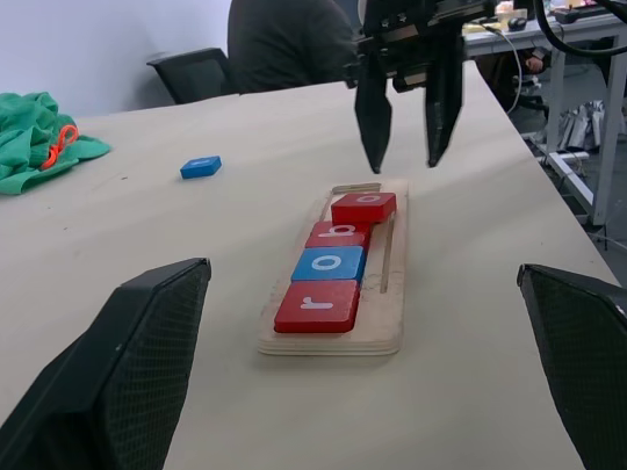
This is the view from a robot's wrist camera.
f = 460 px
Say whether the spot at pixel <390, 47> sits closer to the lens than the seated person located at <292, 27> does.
Yes

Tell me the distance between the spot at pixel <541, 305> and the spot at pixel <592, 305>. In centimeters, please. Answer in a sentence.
From the spot at pixel <541, 305> to the spot at pixel <592, 305> it is 1.9 centimeters.

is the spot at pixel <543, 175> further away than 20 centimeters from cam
Yes

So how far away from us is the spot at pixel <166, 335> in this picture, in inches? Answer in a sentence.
Looking through the camera, the spot at pixel <166, 335> is about 3.0 inches away.

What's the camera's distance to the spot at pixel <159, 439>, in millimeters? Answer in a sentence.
Seen from the camera, the spot at pixel <159, 439> lies at a depth of 73 millimeters.

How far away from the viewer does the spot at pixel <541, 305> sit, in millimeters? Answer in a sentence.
Relative to the camera, the spot at pixel <541, 305> sits at a depth of 91 millimeters.

